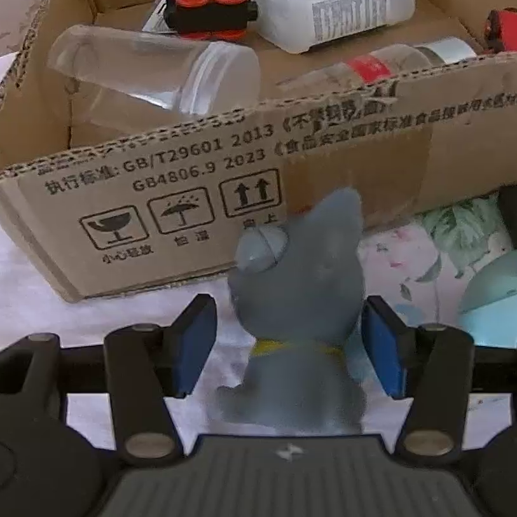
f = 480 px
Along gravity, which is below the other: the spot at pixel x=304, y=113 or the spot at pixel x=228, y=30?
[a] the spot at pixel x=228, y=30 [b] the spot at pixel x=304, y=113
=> a
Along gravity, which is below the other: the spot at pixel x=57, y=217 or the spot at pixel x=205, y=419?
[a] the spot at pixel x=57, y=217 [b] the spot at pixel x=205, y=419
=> b
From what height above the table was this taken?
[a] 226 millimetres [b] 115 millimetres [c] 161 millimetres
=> c
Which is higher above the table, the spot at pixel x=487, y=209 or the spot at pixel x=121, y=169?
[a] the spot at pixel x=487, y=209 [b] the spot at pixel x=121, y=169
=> b
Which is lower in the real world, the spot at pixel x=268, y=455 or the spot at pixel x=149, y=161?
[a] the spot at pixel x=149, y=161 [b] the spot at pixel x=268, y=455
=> a
